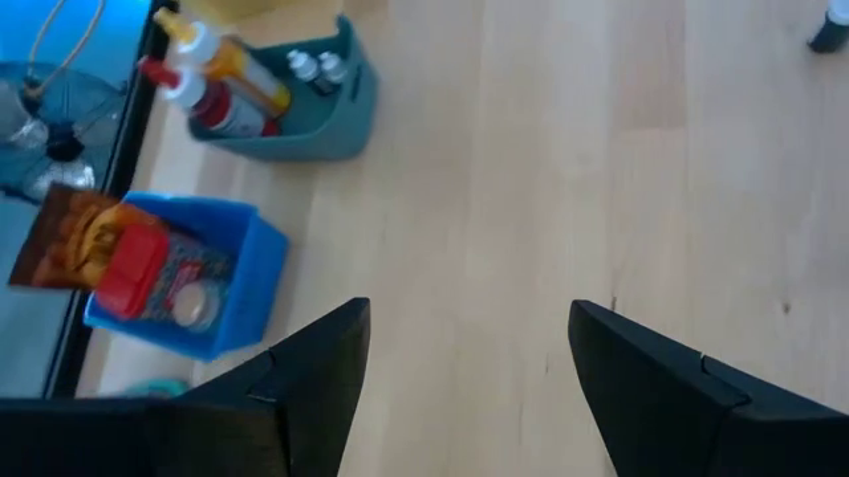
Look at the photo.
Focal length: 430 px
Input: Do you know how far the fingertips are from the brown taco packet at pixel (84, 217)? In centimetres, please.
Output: 33.2
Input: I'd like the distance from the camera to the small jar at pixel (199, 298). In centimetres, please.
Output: 30.3
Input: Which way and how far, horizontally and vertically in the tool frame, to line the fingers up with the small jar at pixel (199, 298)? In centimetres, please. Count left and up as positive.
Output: +17.3, -8.6
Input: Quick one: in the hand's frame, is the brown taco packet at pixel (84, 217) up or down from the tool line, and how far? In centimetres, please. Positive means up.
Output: -3.4
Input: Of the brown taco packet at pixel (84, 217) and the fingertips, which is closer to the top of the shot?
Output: the brown taco packet at pixel (84, 217)
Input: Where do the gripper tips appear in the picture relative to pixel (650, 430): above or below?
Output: above
